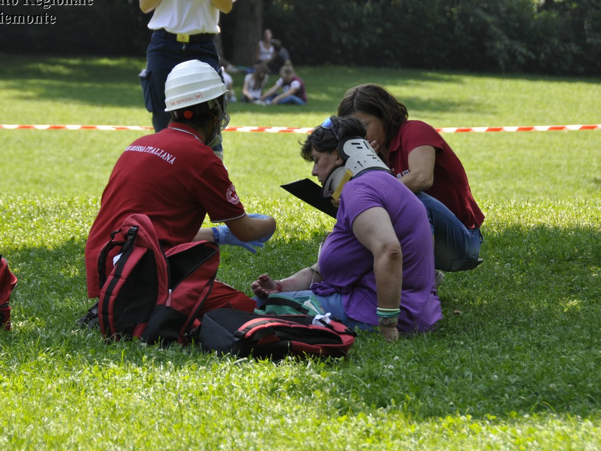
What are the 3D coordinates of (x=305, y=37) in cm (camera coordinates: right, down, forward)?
(19, -731, 6549)

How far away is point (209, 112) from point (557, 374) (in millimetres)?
2866

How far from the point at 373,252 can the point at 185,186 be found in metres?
1.20

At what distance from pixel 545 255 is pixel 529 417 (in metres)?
6.22

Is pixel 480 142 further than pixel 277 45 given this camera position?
No

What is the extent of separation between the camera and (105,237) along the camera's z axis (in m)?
9.21

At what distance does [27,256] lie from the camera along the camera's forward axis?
13.7 meters

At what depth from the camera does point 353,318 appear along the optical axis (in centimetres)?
919

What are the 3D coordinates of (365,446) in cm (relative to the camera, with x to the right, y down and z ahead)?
(25, 83, 630)

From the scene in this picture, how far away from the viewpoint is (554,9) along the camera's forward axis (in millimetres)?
69136

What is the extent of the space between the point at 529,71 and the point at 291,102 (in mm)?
24852

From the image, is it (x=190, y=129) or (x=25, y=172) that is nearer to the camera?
(x=190, y=129)

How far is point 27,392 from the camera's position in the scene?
25.1ft

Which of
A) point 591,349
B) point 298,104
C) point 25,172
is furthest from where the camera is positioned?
point 298,104

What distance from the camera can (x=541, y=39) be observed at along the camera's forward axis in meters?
64.9

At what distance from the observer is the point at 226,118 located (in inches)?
394

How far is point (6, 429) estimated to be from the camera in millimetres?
6808

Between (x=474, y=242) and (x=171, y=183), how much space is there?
2.17m

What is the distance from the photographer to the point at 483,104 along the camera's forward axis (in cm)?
4537

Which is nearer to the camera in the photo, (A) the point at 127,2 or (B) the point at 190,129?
(B) the point at 190,129

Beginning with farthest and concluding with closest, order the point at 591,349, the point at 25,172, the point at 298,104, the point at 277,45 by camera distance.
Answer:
the point at 277,45 → the point at 298,104 → the point at 25,172 → the point at 591,349

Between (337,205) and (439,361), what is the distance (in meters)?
1.58

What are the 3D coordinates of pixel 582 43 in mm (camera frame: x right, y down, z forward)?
(10681, -6912, 63845)
